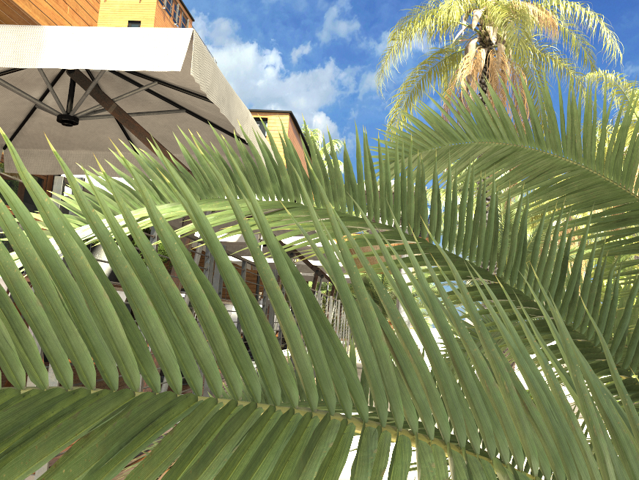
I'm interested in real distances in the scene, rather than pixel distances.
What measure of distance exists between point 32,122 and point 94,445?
526 centimetres

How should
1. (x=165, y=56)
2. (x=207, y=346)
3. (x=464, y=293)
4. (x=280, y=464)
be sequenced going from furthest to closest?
(x=165, y=56)
(x=464, y=293)
(x=207, y=346)
(x=280, y=464)

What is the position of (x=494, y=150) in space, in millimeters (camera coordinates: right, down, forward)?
(670, -344, 2464)

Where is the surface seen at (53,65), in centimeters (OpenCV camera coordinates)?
(-121, -80, 296)

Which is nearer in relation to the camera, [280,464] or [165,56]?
[280,464]

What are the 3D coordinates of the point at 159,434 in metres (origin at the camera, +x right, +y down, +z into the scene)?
(-0.12, 0.14, 0.48)

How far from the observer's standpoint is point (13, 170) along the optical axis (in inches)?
217

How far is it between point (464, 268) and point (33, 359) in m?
1.01

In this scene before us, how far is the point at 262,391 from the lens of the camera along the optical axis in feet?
7.70

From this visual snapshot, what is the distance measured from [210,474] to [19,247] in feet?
0.95

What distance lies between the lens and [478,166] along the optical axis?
8.08 ft

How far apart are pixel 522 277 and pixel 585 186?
78cm

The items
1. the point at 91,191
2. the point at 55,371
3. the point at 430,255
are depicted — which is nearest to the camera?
the point at 55,371

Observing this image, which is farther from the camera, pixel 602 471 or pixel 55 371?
pixel 602 471

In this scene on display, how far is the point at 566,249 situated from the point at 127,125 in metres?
3.25

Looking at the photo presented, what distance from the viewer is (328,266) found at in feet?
2.50

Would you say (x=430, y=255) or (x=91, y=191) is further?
(x=91, y=191)

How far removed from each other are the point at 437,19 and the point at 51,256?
1813 centimetres

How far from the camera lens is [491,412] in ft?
2.26

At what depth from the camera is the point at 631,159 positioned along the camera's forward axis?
6.57 ft

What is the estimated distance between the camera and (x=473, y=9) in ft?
58.2

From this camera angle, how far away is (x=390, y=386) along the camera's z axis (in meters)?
0.64

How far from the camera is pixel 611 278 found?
5.04 ft
